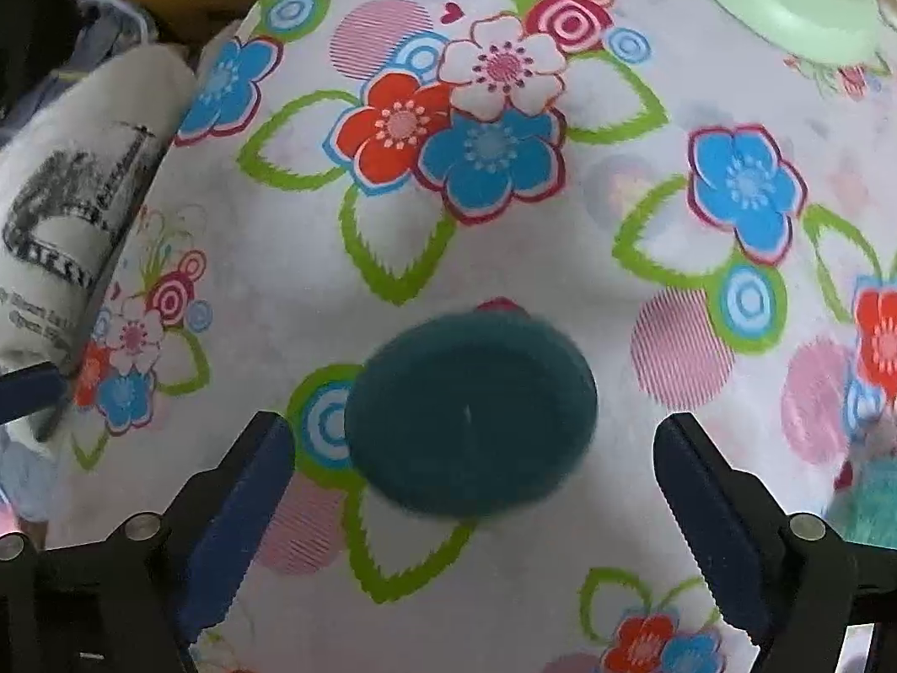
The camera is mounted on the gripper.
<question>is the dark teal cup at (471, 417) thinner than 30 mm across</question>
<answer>no</answer>
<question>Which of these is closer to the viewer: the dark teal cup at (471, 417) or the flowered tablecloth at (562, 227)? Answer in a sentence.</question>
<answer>In the comparison between the dark teal cup at (471, 417) and the flowered tablecloth at (562, 227), the closer to the camera is the dark teal cup.</answer>
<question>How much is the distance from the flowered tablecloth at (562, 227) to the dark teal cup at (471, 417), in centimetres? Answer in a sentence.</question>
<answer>In the real scene, the flowered tablecloth at (562, 227) and the dark teal cup at (471, 417) are separated by 14.5 cm, point to point.</answer>
